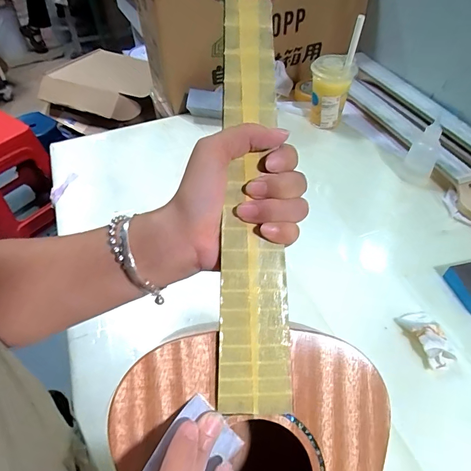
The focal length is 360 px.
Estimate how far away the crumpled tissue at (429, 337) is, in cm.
44.4
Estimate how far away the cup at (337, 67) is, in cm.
72.7
